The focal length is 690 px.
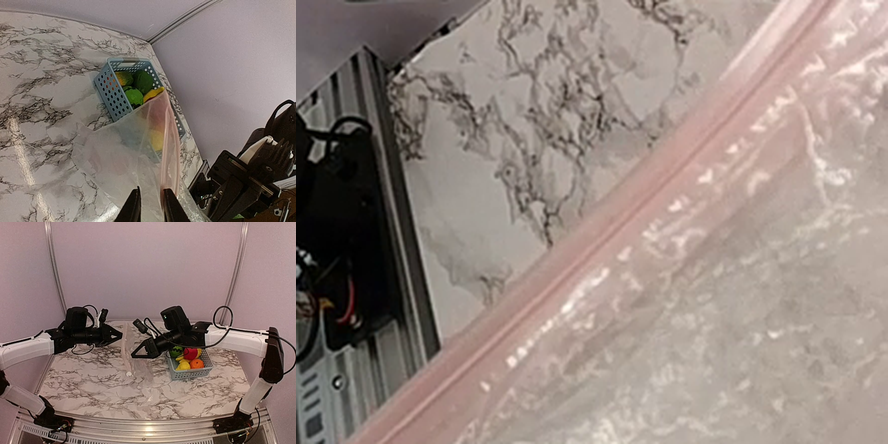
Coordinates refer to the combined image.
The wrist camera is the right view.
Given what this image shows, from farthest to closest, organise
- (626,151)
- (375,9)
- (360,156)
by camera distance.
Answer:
(375,9) → (360,156) → (626,151)

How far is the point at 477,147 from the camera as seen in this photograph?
0.491 metres

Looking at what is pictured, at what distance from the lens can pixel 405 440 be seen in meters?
0.106

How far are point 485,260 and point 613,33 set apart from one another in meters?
0.181

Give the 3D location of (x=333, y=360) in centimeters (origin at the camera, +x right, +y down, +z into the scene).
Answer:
(-18.5, 10.1, 46.9)

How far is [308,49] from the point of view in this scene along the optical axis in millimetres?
640

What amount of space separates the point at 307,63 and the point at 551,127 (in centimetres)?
33.6

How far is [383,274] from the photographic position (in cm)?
47.6

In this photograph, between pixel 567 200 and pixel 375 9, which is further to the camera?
pixel 375 9

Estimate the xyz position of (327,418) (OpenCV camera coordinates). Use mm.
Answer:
(-183, 139, 448)

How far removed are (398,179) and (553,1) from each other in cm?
18.5

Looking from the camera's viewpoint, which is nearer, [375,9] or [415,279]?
[415,279]

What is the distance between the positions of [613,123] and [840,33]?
356 millimetres

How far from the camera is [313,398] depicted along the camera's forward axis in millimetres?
464

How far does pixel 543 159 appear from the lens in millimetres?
453

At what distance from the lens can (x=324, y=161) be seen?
566 millimetres

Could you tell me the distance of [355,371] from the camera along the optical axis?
1.491ft

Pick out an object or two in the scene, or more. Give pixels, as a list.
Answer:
- zipper (632,208)
- bag (832,372)
